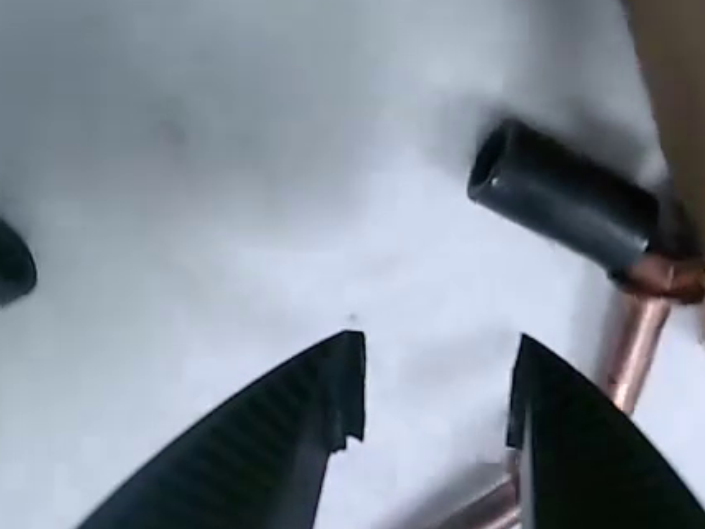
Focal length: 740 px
> The surface at x=363, y=454 further away than the surface at x=587, y=430?
A) Yes B) No
A) Yes
> What's the distance from my viewpoint to the surface at x=68, y=299?
A) 0.161 m B) 0.107 m C) 0.072 m
A) 0.161 m
> So how far away from us is the surface at x=354, y=86 in this picture?
A) 0.079 m B) 0.146 m
B) 0.146 m
> Now find how far the surface at x=242, y=271 is from the surface at x=587, y=430.
A) 0.019 m B) 0.039 m C) 0.081 m D) 0.009 m
C) 0.081 m
> What's the z-distance of the surface at x=437, y=221 from the camera?
A) 0.155 m B) 0.307 m
A) 0.155 m
> Given 0.08 m, is the surface at x=242, y=271 nearer the camera than that?
A) No B) Yes
A) No
> Find out if the surface at x=226, y=328 is farther than 0.09 m from the camera
A) No B) Yes
B) Yes
